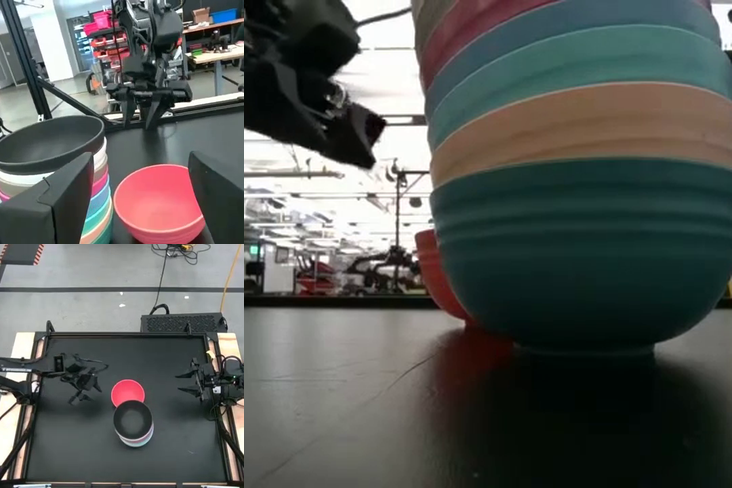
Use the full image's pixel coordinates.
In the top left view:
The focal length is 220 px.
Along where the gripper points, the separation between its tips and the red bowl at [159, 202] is 21.5 centimeters.
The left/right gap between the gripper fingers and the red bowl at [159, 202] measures 6.0 centimeters right.
